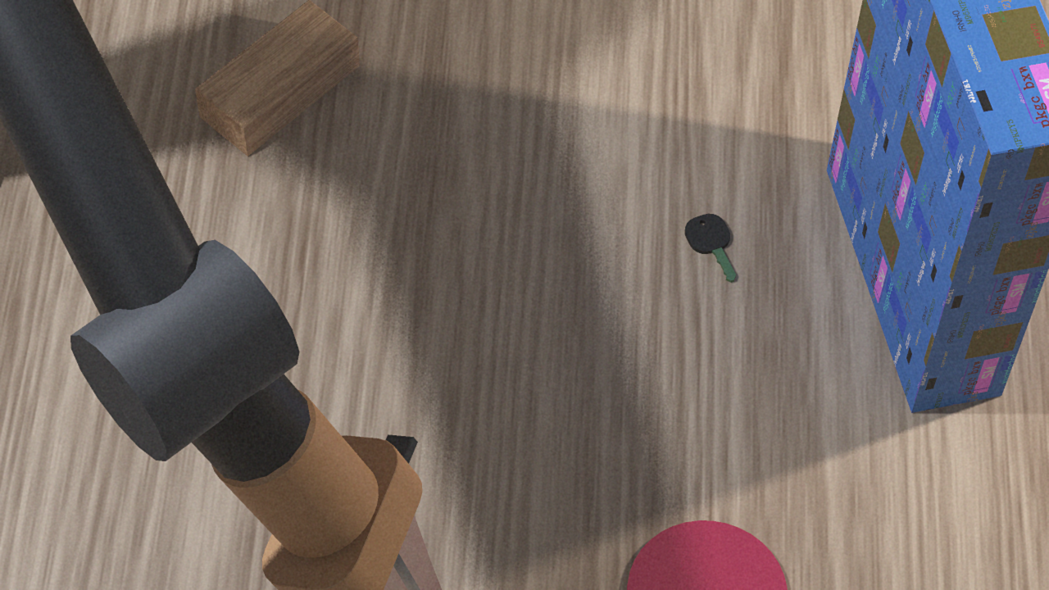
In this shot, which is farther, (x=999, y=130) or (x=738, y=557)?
(x=738, y=557)

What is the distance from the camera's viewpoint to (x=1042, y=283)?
1.41 metres

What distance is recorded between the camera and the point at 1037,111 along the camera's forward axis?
1.30 meters

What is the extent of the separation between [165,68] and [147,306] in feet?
2.04

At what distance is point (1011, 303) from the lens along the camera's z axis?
142.6 centimetres

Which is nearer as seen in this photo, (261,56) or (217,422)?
(217,422)

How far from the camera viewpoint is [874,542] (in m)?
1.47

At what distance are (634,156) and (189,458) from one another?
1.202ft

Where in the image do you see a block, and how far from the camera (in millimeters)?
[278, 77], 1611 millimeters

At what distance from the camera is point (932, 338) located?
4.746 feet

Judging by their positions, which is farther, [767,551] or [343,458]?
[767,551]

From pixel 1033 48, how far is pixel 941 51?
5.0cm

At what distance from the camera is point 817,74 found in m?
1.66

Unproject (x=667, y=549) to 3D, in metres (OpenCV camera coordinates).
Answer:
(0.087, 0.155, 1.463)

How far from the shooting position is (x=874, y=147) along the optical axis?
1.50 metres

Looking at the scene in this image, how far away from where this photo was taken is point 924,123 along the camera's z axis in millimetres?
1386

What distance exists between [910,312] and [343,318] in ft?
1.19

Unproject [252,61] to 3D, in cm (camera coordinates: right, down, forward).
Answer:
(-18.3, -15.8, 161.8)
